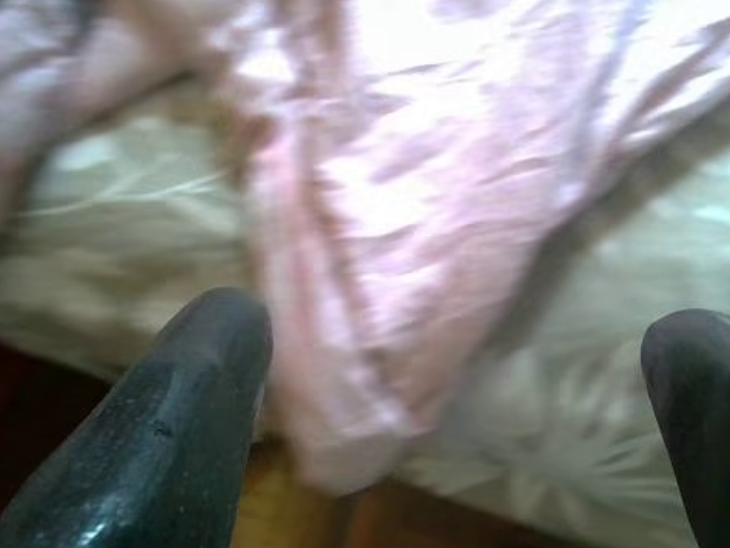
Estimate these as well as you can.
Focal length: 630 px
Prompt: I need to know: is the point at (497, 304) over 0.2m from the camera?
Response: Yes

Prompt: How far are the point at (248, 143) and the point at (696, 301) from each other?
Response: 0.214m

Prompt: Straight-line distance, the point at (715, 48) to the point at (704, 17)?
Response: 0.014m

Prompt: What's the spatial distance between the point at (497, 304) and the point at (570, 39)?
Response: 0.114m

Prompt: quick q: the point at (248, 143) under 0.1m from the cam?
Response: No

